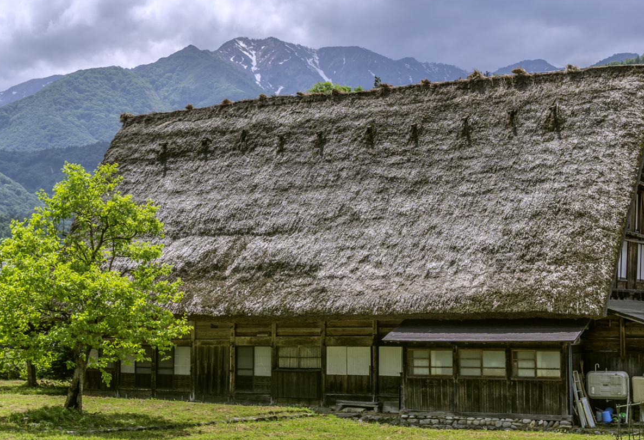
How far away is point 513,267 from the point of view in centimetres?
1702

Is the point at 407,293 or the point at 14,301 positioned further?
the point at 407,293

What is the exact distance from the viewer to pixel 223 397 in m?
20.8

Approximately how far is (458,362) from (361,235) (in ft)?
15.3

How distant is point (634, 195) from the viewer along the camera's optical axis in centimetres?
1756

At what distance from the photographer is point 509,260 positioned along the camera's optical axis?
1724cm

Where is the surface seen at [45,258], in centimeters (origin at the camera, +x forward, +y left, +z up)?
(1521, 606, -84)

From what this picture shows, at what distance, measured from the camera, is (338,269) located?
62.7ft

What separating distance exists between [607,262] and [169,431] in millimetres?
10675

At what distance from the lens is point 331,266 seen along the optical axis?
19299 millimetres

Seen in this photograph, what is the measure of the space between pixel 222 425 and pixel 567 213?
1003cm

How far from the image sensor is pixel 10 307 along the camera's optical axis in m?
14.5

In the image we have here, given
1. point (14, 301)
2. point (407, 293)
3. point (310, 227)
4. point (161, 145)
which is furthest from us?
point (161, 145)

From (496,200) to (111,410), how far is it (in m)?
11.6

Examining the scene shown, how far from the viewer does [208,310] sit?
1966cm

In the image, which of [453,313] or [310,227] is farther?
[310,227]

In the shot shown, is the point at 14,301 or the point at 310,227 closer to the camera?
the point at 14,301

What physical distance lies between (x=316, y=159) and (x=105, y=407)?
10011mm

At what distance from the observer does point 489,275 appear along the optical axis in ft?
56.2

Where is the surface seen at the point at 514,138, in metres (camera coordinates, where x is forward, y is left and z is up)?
(20.10, -5.70, 2.40)

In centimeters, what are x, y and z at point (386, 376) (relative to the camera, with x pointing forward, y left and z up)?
(1904, -180, -434)

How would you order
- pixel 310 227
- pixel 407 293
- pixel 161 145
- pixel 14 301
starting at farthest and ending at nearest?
pixel 161 145 → pixel 310 227 → pixel 407 293 → pixel 14 301

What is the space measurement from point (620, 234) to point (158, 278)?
44.6ft
